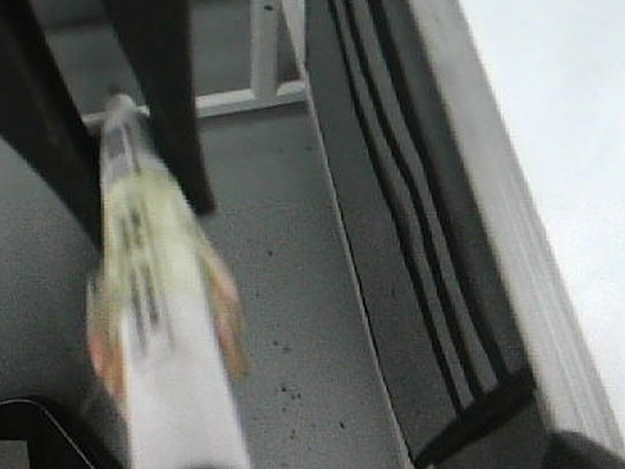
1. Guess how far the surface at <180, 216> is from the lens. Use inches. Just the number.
5.6
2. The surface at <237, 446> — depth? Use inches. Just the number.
3.8
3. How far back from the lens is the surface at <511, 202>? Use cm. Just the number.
30.8
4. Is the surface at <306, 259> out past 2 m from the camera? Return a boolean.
False
